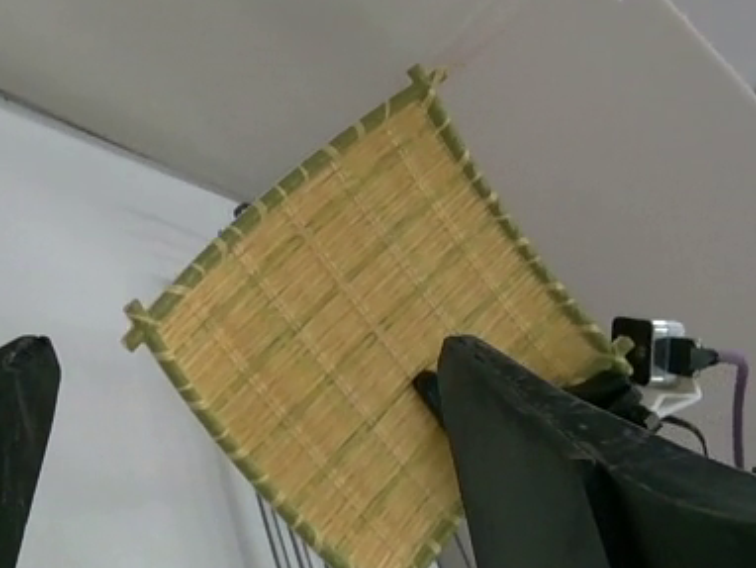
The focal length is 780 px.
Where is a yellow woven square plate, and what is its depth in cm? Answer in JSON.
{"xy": [293, 333], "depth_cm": 39.4}
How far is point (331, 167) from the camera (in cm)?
40.0
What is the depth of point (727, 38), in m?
1.22
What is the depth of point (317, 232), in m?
0.40
